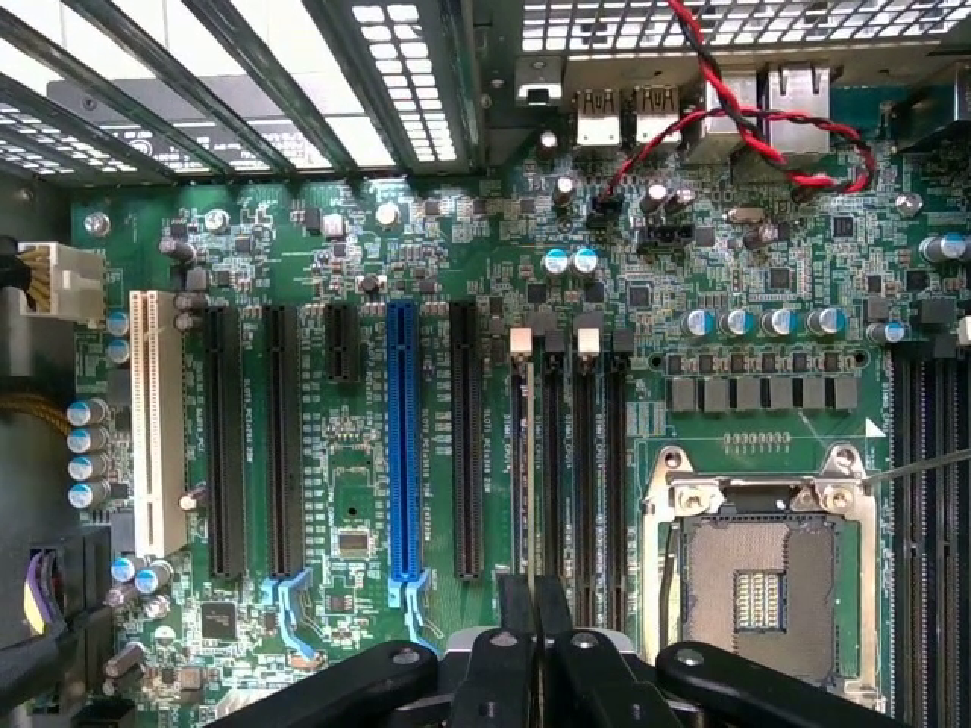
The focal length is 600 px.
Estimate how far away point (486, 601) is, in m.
0.201
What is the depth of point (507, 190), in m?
0.200
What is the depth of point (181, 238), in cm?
20.3
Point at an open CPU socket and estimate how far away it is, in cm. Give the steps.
Pixel: (760, 586)
Edges: (644, 577), (877, 575)
Apparent span = √((877 − 644)² + (577 − 575)²) = 233 px
Real span ≈ 7.6 cm
Distance = focal length × real span / apparent span = 600 × 7.6 / 233 = 19.6 cm
